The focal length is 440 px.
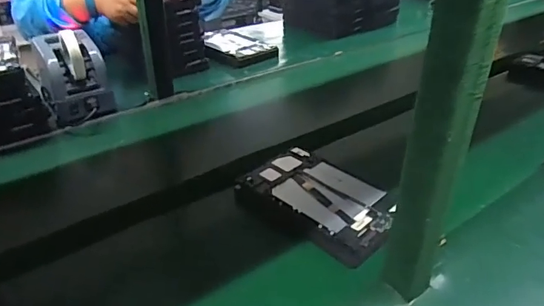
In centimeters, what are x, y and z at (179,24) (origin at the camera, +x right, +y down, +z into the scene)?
(-21.8, -30.2, 103.4)

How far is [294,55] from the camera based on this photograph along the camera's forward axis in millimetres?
1510

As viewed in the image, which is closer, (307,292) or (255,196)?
(307,292)

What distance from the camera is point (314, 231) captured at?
0.62 m

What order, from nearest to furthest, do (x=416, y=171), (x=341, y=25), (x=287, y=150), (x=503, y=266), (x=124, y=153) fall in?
(x=416, y=171) → (x=503, y=266) → (x=287, y=150) → (x=124, y=153) → (x=341, y=25)

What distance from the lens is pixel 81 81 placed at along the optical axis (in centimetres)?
88.6

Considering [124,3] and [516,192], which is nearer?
[516,192]

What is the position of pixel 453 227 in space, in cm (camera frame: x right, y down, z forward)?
(26.3, 10.9, 64.0)

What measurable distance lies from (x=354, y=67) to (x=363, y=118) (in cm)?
55.2

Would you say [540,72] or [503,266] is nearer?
[503,266]

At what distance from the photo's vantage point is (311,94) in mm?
1574

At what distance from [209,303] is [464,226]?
0.38 m

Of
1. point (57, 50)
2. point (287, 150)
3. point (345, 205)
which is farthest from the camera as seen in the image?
point (57, 50)

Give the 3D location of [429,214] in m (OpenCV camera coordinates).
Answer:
(0.158, 0.062, 0.442)

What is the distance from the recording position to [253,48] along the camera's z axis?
4.050ft

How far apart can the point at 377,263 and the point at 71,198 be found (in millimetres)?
649

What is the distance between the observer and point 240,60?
3.887 feet

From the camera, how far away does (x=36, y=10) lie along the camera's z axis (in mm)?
971

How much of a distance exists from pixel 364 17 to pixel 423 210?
105.9 centimetres

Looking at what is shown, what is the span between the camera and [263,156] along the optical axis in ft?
2.56

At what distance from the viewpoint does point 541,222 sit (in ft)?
2.05

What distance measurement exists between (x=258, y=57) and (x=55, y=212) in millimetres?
653

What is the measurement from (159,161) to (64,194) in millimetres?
262
